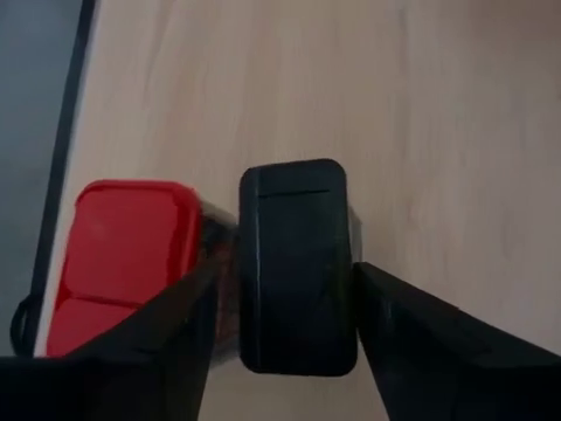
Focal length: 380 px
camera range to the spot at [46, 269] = 50 in
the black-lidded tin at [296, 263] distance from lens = 4 in
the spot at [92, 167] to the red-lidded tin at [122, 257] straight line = 5 in
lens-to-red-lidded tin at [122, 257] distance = 4 in
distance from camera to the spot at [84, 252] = 4 in
